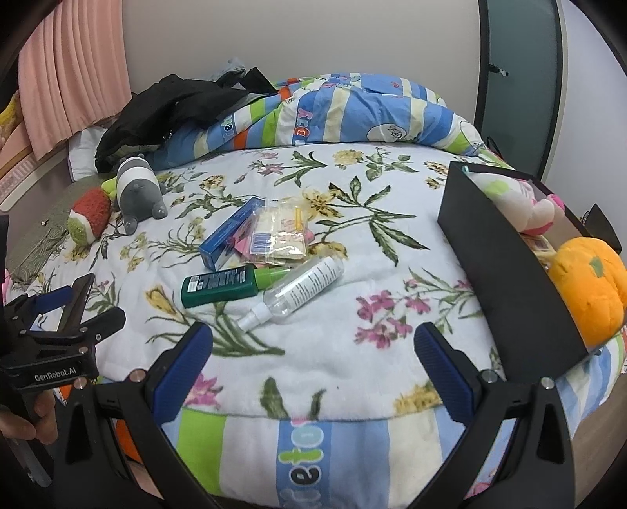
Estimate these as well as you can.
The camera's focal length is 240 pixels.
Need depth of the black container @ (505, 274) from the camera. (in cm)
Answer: The depth is 20.0 centimetres.
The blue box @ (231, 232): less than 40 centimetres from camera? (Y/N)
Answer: Y
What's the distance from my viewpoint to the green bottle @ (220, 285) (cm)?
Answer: Its depth is about 28.4 centimetres.
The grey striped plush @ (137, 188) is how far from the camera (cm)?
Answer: 41.7 centimetres, roughly.
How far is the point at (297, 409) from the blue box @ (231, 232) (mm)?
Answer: approx 254 millimetres
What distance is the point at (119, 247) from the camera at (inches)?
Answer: Close to 15.2 inches.
